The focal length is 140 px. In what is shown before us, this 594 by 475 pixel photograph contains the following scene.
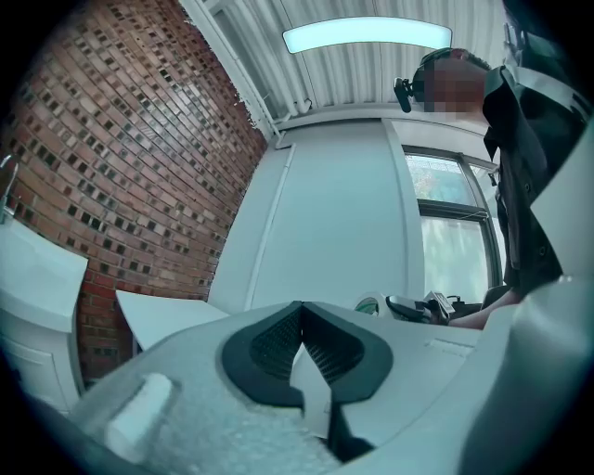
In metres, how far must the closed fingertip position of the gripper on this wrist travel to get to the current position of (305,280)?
0.713

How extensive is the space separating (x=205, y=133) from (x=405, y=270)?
1.563 metres

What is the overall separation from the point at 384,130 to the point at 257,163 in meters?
1.383

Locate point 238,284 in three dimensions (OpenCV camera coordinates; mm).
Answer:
(-421, 352, 903)

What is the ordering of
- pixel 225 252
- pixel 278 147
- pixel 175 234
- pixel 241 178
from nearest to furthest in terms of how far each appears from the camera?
pixel 175 234, pixel 225 252, pixel 241 178, pixel 278 147

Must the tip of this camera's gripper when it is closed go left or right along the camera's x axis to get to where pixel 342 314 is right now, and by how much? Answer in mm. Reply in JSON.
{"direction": "right", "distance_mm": 20}

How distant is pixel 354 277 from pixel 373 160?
938 mm

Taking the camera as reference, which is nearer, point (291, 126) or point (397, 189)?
point (397, 189)

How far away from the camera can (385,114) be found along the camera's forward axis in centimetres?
108.4

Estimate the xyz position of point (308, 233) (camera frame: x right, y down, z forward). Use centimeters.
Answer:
(6.0, -0.5, 90.5)

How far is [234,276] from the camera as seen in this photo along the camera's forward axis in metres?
0.939

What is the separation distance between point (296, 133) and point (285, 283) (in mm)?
1667

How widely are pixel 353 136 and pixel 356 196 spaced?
0.766 metres

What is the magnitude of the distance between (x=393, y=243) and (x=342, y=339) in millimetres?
830

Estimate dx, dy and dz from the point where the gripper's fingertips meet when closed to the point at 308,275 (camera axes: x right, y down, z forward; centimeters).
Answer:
(4.6, 18.7, 68.8)

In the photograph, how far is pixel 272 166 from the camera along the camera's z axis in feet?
4.306

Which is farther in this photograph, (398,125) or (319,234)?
(398,125)

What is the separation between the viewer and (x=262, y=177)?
50.69 inches

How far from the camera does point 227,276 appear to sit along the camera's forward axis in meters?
0.958

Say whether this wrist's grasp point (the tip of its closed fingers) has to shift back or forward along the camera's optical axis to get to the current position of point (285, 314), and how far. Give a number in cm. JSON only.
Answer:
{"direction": "back", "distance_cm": 2.7}

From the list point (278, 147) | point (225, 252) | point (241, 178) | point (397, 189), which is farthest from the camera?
point (278, 147)

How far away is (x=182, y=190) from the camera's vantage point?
0.719 meters

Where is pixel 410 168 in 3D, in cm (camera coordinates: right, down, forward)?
(120.2, -71.1, 120.0)

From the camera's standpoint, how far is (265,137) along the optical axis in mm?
1455

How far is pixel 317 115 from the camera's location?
1.303 m

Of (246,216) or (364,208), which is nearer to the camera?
(364,208)

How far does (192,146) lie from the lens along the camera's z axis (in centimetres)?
71.6
